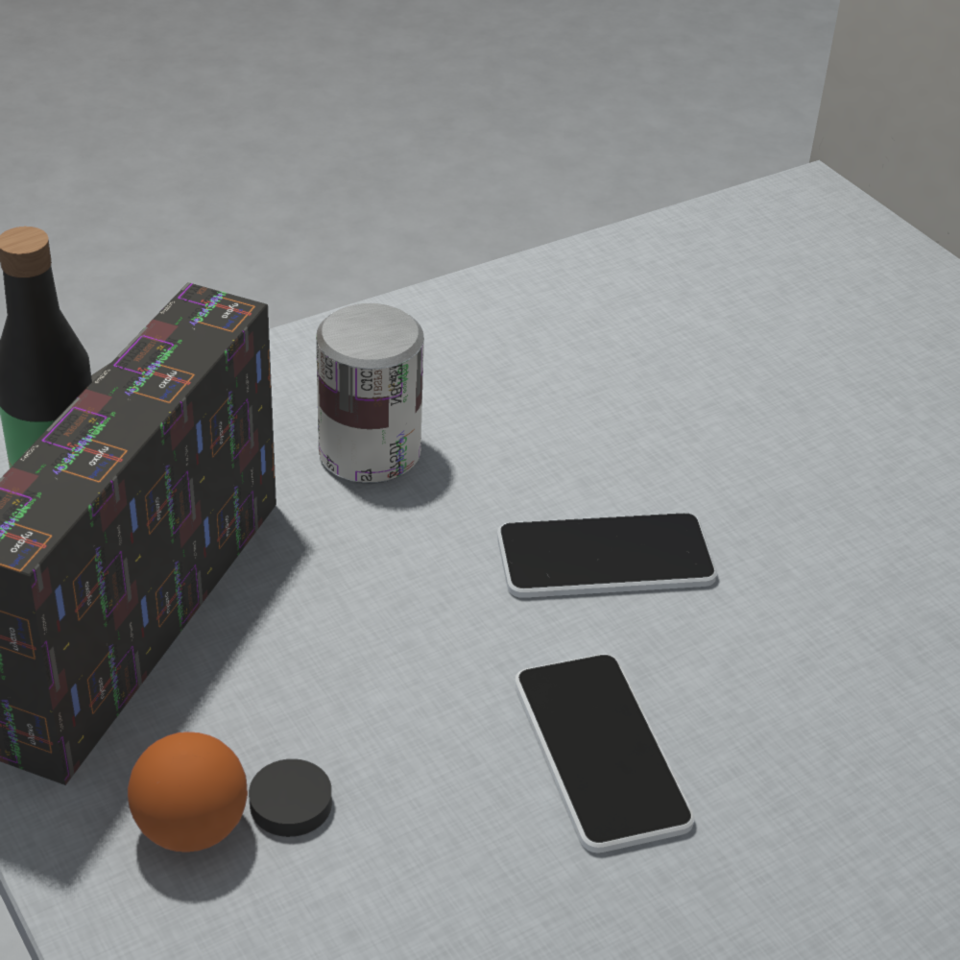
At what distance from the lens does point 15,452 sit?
1121 millimetres

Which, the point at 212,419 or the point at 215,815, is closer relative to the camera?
the point at 215,815

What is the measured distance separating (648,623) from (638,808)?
16.2cm

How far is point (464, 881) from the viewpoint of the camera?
0.985 m

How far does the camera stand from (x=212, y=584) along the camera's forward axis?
3.771 feet

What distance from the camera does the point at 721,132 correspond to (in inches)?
124.71

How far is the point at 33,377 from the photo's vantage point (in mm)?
1078

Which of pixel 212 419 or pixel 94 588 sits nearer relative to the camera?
pixel 94 588

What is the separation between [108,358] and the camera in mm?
2573

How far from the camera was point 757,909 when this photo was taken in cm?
98.0

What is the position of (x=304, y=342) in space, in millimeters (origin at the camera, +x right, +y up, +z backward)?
(-137, 108, -1366)

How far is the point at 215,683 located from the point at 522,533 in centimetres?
23.9

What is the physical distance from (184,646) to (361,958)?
260 millimetres

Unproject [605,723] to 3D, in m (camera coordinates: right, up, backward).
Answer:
(0.077, -0.149, -1.069)

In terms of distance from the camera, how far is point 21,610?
0.933 meters

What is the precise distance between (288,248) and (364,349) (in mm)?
1680

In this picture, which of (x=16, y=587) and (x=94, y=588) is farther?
(x=94, y=588)
